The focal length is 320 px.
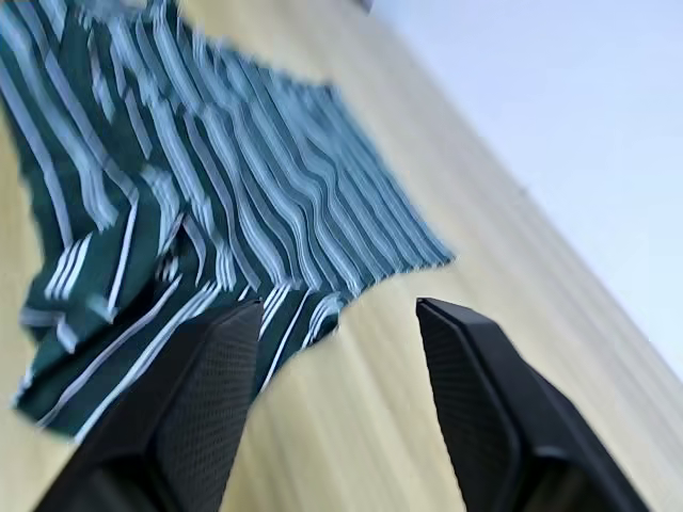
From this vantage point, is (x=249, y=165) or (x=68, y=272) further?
(x=249, y=165)

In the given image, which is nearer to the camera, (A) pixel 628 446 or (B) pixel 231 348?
(B) pixel 231 348

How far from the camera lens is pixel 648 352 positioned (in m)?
0.51

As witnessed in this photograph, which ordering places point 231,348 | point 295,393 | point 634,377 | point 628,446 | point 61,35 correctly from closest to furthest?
point 231,348, point 295,393, point 61,35, point 628,446, point 634,377

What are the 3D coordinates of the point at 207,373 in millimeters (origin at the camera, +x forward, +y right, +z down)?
(66, -28, 20)

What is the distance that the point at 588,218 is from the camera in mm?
630

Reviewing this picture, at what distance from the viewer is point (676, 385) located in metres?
0.49

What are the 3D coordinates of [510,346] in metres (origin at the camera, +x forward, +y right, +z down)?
(0.067, 0.035, 0.015)

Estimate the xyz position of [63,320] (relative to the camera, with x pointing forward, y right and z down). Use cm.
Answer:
(13.6, -11.8, 1.9)

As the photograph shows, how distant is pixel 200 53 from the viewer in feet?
1.05

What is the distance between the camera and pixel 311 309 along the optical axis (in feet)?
0.70

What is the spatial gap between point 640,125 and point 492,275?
0.46 m

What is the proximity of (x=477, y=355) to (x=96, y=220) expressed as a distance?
189mm

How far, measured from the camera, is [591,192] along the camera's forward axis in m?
0.62

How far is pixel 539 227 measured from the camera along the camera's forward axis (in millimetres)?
578

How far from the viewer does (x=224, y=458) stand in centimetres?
7.4

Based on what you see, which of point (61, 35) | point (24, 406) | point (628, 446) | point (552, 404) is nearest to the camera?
point (552, 404)

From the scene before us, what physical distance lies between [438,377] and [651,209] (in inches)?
28.22

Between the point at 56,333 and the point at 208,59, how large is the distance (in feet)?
1.01

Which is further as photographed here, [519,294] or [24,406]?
[519,294]

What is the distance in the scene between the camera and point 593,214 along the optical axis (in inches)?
24.55

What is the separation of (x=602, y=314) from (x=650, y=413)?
0.504 ft

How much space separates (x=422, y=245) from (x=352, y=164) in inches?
4.71
